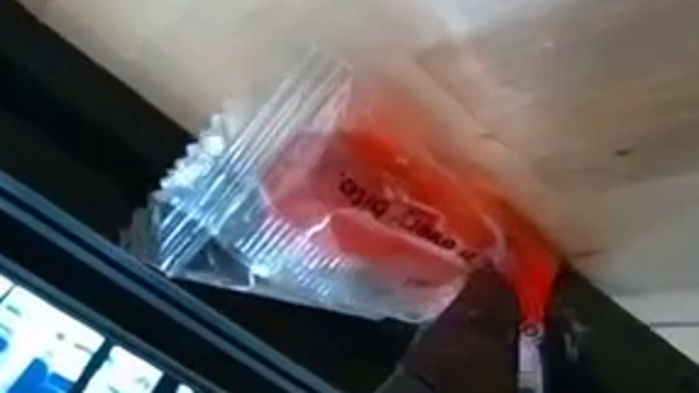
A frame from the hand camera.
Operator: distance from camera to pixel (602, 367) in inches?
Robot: 2.9 inches
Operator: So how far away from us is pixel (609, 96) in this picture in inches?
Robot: 2.8 inches
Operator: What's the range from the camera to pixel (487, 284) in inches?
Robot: 3.8 inches
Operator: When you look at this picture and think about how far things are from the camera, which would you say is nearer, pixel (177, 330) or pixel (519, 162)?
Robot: pixel (519, 162)
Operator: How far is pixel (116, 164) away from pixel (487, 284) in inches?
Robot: 2.3 inches
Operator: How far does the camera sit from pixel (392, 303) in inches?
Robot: 4.5 inches
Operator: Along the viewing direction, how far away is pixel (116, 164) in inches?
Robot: 4.7 inches
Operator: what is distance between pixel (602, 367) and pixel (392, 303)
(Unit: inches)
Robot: 1.7 inches
